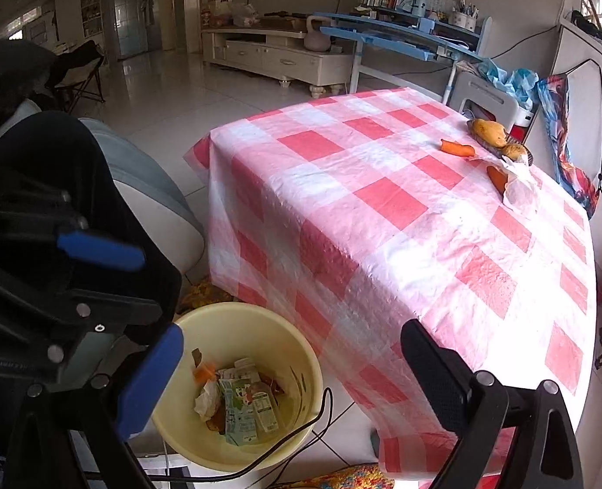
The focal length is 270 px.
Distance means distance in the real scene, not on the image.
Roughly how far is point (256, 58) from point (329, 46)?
60.3cm

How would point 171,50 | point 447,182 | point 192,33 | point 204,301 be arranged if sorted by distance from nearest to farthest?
point 447,182
point 204,301
point 192,33
point 171,50

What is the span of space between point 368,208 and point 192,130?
1235 mm

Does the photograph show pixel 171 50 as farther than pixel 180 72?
Yes

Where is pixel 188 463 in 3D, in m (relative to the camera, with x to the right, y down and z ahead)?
(-0.198, 0.394, 0.331)

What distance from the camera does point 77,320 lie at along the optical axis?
7.9cm

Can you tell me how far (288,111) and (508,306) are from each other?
337mm

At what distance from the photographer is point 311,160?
25.7 cm

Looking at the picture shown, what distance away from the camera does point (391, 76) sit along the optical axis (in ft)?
3.922

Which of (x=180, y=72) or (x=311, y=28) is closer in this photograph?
(x=311, y=28)

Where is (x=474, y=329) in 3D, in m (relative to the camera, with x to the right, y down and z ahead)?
(0.119, 0.057, 0.149)

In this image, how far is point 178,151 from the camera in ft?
3.402

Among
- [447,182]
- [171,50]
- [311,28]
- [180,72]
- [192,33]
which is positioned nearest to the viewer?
[447,182]

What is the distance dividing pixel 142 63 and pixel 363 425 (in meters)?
4.430

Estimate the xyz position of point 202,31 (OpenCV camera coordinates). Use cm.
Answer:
(-92.9, -208.9, 186.7)

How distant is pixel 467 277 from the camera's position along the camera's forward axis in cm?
17.8

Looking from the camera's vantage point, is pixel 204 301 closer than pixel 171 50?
Yes

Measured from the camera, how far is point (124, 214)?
0.255 metres

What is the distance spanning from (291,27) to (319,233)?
1.777 metres

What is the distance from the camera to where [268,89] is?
1.592 meters

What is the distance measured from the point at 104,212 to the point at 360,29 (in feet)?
4.272

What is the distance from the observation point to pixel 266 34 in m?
1.483

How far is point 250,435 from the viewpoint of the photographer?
356 mm
